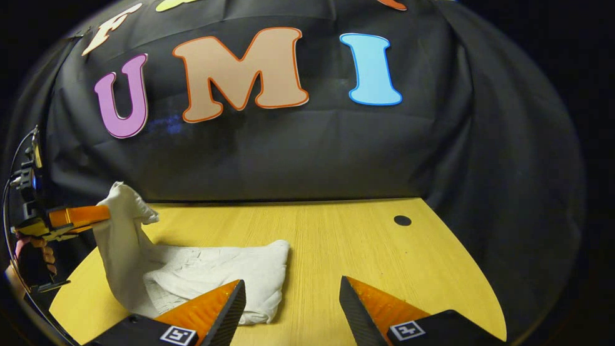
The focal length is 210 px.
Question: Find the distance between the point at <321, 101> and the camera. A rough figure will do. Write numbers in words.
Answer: Fifty-five centimetres.

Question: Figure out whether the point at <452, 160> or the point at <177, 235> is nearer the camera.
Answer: The point at <177, 235>.

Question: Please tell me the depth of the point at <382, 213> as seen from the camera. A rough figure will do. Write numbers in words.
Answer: Fifty-eight centimetres.

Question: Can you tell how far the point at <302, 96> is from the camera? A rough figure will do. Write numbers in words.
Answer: Fifty-four centimetres.

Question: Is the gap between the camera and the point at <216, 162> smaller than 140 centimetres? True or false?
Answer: True.

